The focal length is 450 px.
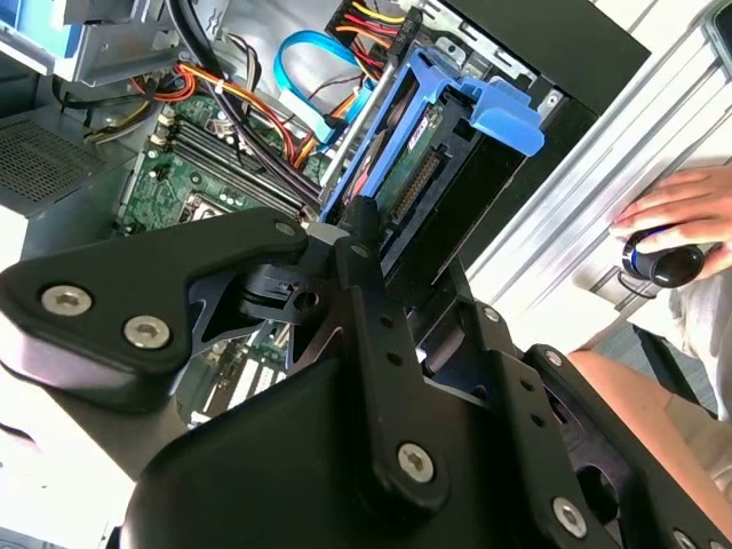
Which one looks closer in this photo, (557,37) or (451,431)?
(451,431)

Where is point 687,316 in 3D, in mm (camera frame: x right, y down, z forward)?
(489, 67, 678)

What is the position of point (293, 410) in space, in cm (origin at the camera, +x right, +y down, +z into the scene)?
(-1.1, 2.2, 7.2)

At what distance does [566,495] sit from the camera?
0.236ft

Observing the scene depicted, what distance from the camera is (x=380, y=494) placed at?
0.061 metres

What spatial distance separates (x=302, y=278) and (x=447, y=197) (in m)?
0.048

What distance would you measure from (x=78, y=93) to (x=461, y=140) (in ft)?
1.361

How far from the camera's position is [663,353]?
869 millimetres

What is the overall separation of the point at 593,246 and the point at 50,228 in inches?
18.94

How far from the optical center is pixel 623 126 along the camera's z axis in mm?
396

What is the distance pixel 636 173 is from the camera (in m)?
0.415

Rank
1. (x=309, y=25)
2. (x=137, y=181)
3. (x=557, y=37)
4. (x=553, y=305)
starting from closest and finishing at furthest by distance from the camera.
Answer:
(x=557, y=37) → (x=309, y=25) → (x=137, y=181) → (x=553, y=305)

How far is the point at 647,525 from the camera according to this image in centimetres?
7.9

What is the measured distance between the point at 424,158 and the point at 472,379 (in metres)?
0.063

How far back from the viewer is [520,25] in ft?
0.693

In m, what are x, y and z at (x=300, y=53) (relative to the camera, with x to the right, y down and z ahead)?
(-0.055, -0.185, 0.380)

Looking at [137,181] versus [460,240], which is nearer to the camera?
[460,240]

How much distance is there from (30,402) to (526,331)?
0.506 metres

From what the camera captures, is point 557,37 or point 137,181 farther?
point 137,181

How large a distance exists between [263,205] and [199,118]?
3.71 inches

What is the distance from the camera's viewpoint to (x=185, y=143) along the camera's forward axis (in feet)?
1.330

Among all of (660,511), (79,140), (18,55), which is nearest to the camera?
(660,511)

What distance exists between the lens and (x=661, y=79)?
37.5 centimetres
